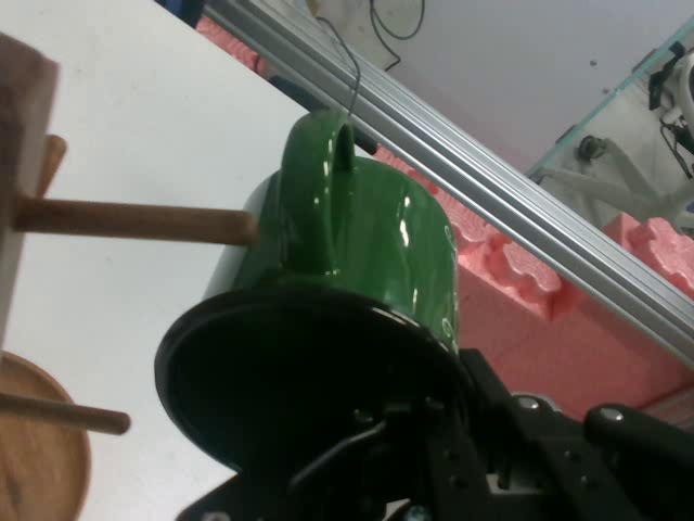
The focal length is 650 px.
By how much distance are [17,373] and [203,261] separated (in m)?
0.167

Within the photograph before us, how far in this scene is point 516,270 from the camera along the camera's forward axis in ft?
3.562

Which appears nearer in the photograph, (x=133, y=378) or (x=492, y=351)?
(x=133, y=378)

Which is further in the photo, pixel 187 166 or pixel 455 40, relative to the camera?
pixel 455 40

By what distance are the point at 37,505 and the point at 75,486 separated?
0.023 metres

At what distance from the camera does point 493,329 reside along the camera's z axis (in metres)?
1.191

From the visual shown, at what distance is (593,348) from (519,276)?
18.6cm

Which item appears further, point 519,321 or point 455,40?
point 519,321

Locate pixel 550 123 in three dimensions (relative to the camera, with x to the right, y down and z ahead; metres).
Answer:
(0.315, -0.213, 1.028)

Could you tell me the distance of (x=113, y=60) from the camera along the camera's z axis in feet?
1.996

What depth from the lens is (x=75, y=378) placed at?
0.439 meters

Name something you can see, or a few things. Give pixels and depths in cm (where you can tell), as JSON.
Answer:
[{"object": "wooden peg", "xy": [131, 220], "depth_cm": 18.0}, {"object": "handle", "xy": [316, 190]}]

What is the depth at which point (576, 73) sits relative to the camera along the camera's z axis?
3.176ft

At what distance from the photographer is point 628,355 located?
3.634 feet

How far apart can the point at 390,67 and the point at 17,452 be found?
0.795 metres

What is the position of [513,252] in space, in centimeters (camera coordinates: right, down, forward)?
(27.5, -1.2, 109.1)

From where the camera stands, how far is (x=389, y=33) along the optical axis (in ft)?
3.238

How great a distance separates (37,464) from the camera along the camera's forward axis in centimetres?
39.4
